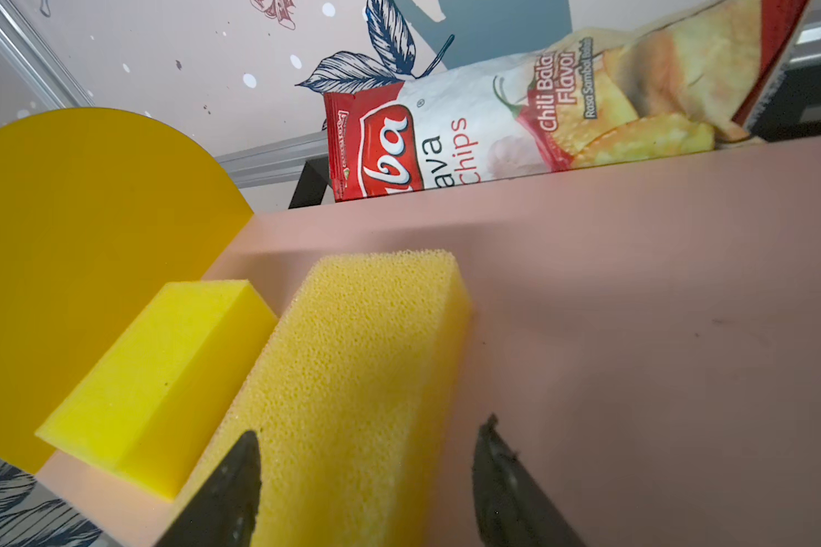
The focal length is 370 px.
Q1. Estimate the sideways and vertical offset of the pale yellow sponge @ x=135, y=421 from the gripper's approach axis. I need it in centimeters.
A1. The in-plane displacement from the gripper axis to the pale yellow sponge @ x=135, y=421 amounts to 8.8 centimeters left and 3.8 centimeters down.

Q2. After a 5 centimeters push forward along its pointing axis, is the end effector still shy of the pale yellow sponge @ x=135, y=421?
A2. nope

